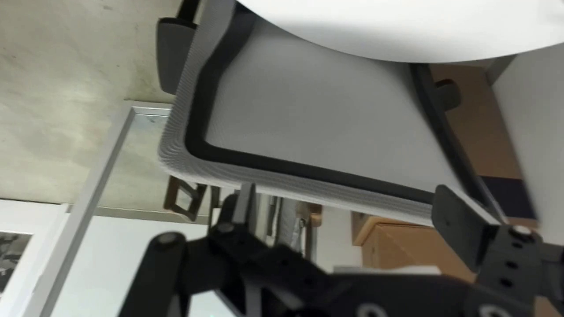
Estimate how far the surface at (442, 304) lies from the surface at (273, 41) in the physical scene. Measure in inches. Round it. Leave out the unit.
19
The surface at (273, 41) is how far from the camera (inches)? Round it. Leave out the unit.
20
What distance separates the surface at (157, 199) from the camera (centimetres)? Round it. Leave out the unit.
287
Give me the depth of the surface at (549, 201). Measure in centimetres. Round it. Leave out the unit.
99
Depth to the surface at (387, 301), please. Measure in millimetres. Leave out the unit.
78
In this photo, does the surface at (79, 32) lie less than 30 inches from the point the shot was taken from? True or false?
false
